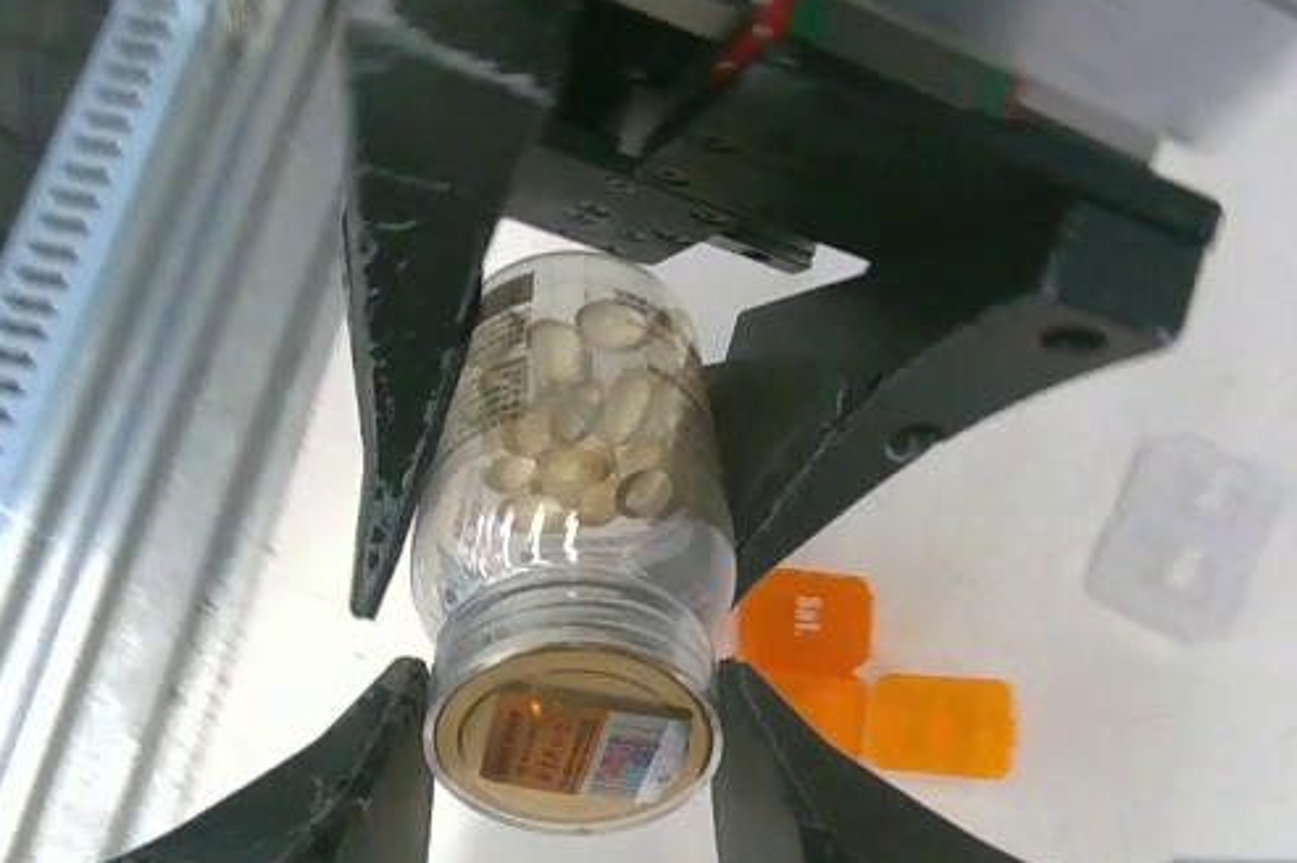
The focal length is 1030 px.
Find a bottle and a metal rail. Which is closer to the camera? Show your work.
Bottle: at (574, 545), depth ≈ 14.0 cm
Metal rail: at (1, 722), depth ≈ 32.5 cm
Comparison: 14.0 < 32.5
Closer: bottle
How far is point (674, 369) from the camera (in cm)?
17.0
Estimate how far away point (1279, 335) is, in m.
0.357
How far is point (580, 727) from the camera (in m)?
0.133
